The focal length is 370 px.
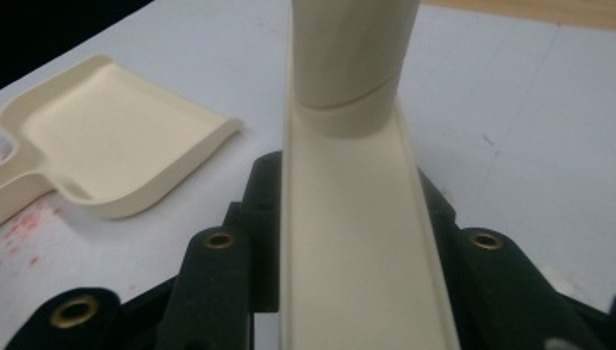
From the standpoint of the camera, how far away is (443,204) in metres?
0.087

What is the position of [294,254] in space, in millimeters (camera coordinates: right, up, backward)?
(-3, -16, -75)

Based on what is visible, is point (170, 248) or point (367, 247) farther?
point (170, 248)

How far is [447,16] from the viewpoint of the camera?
0.996ft

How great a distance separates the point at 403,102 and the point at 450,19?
11.2cm

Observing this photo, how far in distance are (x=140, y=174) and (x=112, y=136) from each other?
0.165ft

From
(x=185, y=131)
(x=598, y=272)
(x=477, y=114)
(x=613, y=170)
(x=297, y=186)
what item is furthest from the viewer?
(x=185, y=131)

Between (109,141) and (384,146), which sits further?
(109,141)

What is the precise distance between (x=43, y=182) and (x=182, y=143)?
0.086m

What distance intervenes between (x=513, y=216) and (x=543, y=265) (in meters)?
0.026

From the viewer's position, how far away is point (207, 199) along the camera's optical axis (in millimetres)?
206

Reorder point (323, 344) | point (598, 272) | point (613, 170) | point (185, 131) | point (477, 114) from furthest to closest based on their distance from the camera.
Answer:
point (185, 131)
point (477, 114)
point (613, 170)
point (598, 272)
point (323, 344)

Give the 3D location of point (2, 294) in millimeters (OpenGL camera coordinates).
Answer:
(-155, -61, -182)

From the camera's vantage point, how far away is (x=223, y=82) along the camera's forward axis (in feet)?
0.924

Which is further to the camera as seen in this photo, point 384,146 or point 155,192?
point 155,192

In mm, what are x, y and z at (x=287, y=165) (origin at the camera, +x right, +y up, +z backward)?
(-5, 2, -91)

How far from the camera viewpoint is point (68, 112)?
11.08 inches

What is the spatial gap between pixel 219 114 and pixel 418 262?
0.206 metres

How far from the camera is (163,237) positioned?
19.3cm

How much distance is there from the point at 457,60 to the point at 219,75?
178 millimetres

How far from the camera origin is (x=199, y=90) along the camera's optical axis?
0.279 metres

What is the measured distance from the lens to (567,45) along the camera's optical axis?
0.257 m

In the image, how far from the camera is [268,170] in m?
0.099
